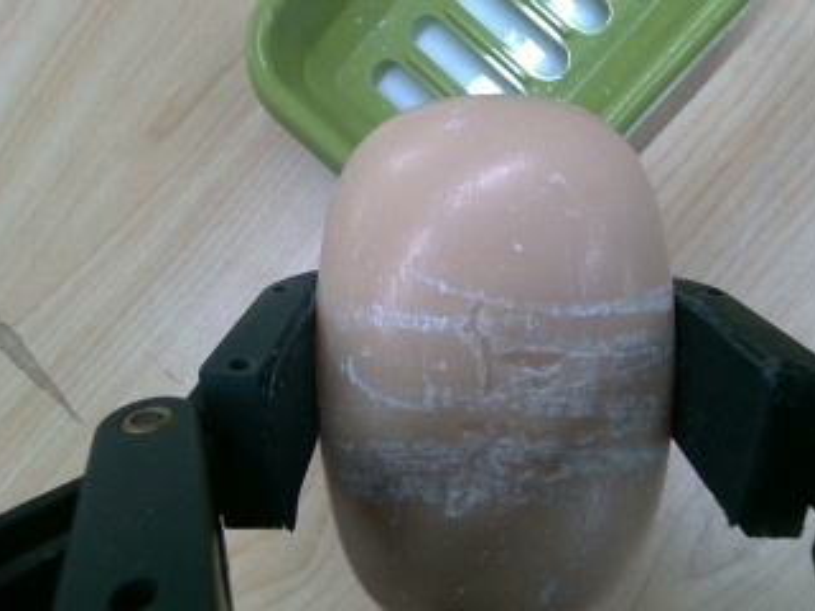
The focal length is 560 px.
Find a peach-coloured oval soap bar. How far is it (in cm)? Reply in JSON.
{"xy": [495, 291], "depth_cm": 6.7}
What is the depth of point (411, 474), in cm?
7.2
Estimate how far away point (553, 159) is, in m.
0.070
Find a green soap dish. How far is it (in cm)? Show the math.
Position in the image: (352, 59)
Opposite edges: (255, 86), (694, 86)
Size in pixels = 694 - 255 = 439 px
Real size ≈ 12.6 cm
Depth = focal length × real size / size in pixels = 560 × 12.6 / 439 = 16.1 cm
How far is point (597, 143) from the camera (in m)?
0.074
